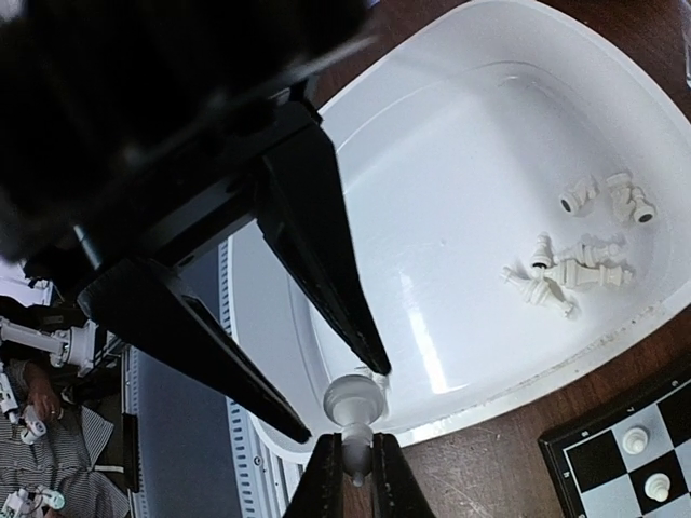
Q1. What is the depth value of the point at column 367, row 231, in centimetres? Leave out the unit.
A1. 34.4

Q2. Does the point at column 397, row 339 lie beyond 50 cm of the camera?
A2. no

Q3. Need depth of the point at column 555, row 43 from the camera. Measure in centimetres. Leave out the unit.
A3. 21.2

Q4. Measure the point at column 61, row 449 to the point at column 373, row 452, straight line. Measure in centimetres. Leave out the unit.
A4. 98.0

